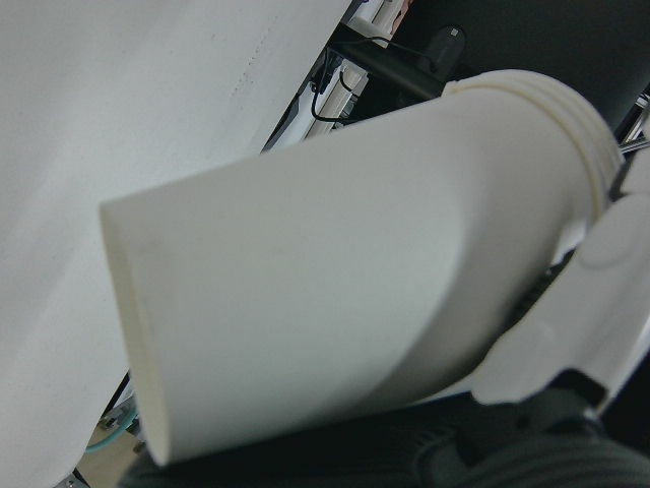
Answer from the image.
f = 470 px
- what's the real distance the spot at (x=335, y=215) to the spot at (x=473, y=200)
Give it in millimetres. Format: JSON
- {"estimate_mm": 33}
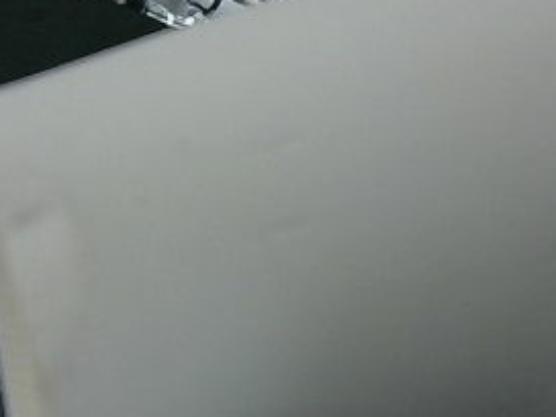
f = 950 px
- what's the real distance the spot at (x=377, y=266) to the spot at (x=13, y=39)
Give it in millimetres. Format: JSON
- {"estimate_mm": 477}
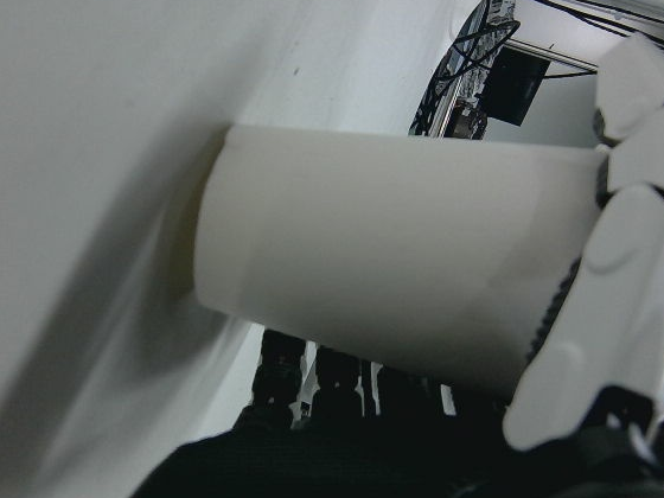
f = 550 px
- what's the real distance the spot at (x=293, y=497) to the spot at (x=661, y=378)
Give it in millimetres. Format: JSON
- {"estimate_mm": 55}
